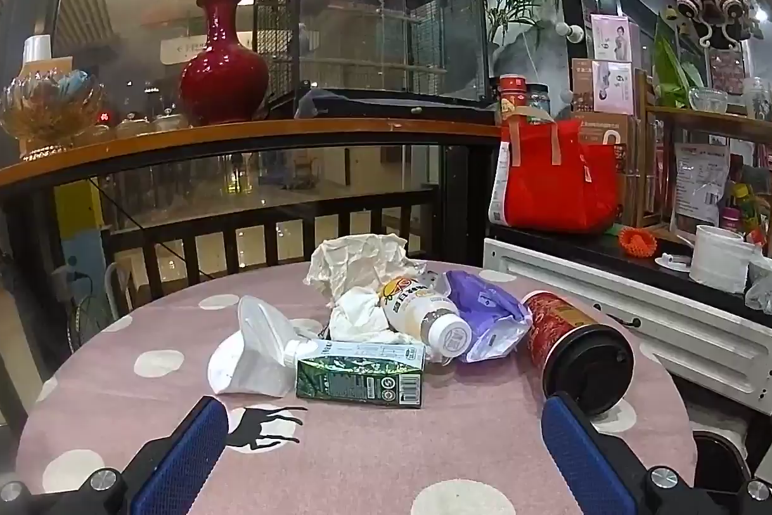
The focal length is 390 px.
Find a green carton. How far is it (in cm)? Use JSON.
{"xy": [360, 374], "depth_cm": 33.8}
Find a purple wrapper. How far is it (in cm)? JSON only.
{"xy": [486, 312], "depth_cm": 42.5}
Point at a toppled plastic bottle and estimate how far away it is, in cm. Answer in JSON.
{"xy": [426, 314], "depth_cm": 38.1}
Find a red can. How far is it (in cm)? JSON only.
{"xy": [572, 347], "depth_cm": 29.3}
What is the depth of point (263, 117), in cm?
90.1
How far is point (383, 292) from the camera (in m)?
0.458
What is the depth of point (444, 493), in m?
0.248
